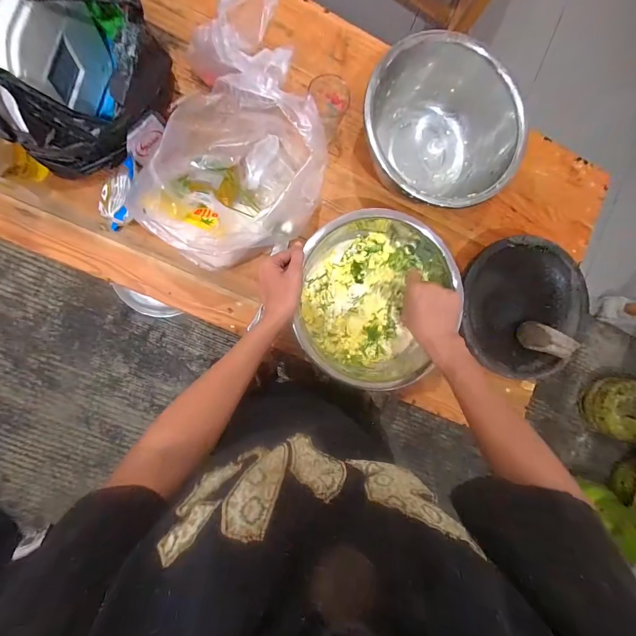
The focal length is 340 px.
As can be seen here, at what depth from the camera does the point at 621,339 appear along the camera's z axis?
4.624 feet

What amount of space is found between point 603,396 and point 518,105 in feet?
4.715

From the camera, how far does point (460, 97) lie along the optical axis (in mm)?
550

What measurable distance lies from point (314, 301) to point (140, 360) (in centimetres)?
99.0

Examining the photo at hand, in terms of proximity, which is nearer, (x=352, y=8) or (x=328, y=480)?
(x=328, y=480)

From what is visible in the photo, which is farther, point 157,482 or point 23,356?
point 23,356

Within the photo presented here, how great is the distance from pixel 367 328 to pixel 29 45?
1.820 ft

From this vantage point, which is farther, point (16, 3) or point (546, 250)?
point (546, 250)

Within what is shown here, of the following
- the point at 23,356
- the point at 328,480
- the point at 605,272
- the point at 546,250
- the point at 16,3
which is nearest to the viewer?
the point at 328,480

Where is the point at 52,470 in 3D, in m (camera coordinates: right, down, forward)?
(-0.926, 0.532, 1.175)

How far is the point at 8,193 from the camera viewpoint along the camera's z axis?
511 mm

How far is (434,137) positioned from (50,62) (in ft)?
1.917

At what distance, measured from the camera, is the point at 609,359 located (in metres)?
1.416

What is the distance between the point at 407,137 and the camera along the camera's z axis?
0.626 m

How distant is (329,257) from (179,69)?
400 millimetres

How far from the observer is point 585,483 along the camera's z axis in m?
1.504

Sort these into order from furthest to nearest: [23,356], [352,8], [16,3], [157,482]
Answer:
[352,8] > [23,356] > [16,3] > [157,482]

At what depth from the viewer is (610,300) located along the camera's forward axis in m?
1.533

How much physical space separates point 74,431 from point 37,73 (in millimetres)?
1229

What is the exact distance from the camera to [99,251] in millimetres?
541

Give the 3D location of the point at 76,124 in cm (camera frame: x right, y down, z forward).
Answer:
(-26.4, -21.2, 36.9)

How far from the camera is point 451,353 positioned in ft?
1.433

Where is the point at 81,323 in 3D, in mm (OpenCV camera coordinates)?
(-851, 20, 1212)
